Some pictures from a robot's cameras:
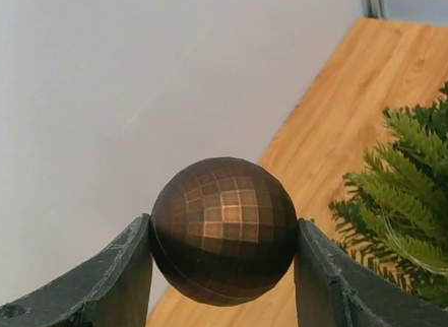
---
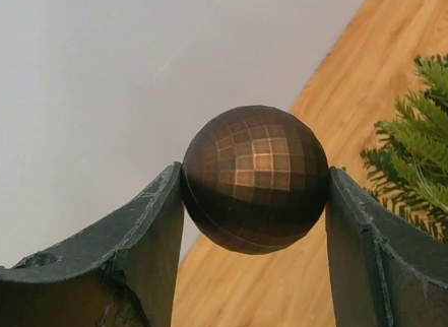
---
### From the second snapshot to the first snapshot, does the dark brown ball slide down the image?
yes

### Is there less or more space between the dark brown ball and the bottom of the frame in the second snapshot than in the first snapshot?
more

